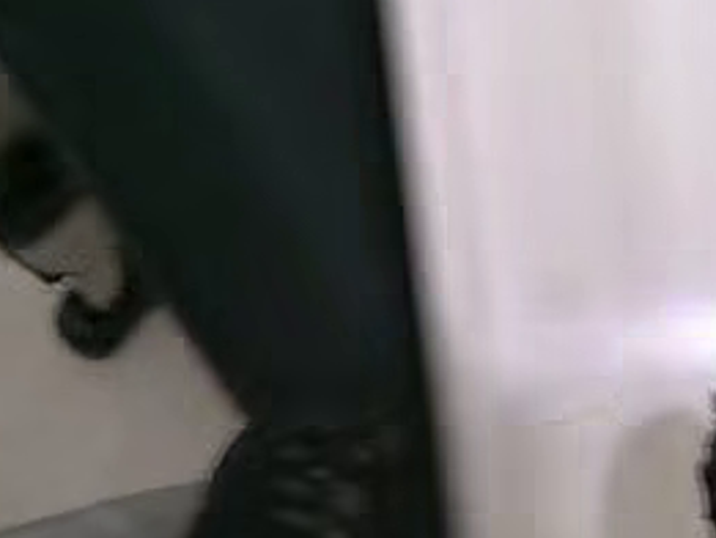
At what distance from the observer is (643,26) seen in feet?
0.515

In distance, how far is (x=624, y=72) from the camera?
0.154 metres

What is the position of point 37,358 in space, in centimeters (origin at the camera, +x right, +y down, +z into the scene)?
(-23.2, 6.6, 82.4)

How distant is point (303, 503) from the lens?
0.079 m

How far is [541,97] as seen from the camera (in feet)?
0.503

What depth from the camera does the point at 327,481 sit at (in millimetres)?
83

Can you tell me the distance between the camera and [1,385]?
0.823 meters

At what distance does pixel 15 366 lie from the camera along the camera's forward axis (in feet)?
2.705

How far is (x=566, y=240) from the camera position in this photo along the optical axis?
0.145m

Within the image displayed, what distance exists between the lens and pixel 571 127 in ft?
0.497
